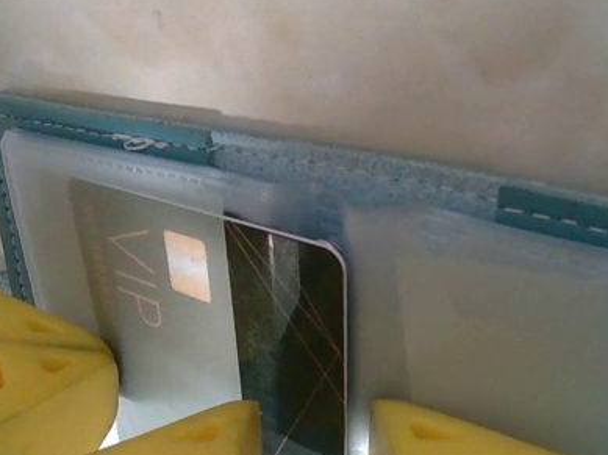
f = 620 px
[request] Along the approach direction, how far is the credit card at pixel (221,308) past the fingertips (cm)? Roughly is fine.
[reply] Approximately 1 cm.
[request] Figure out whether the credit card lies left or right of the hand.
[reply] Should be left.
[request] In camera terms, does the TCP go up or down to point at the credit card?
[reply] Up, in the image.
